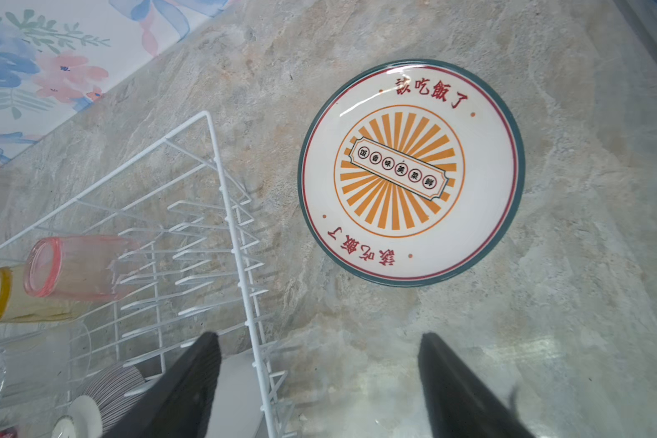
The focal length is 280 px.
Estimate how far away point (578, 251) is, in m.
0.224
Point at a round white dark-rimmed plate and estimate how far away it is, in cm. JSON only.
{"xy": [411, 162], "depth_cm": 27.1}
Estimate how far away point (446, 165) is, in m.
0.258
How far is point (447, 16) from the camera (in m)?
0.303
